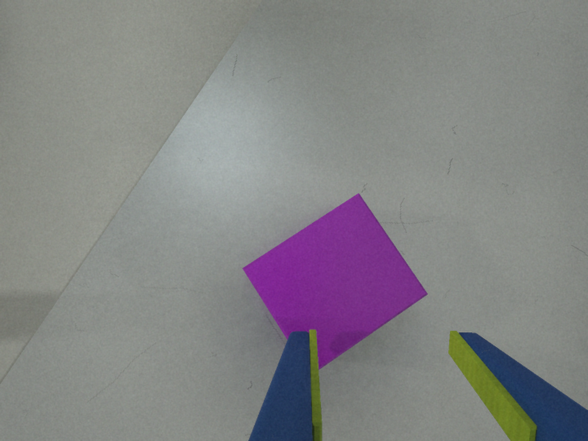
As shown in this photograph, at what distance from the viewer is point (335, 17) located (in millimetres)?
163

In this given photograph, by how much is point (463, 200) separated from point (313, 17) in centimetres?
10.1

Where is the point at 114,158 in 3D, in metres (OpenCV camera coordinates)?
(-0.073, -0.025, 0.152)

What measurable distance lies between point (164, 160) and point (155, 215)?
0.075 feet

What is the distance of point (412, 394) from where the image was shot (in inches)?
5.60

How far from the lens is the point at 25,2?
0.161 m

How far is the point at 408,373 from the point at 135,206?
12.5cm

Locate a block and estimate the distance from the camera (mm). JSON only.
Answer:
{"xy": [336, 279], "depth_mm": 120}

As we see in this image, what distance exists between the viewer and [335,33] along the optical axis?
16.2 cm

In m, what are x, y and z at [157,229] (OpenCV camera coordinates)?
(-0.054, 0.004, 0.148)

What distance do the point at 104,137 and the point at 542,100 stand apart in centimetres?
18.5

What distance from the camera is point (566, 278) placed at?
150 millimetres

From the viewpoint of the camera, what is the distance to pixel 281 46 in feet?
0.526

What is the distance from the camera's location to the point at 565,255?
15.1cm

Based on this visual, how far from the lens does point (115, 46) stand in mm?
159
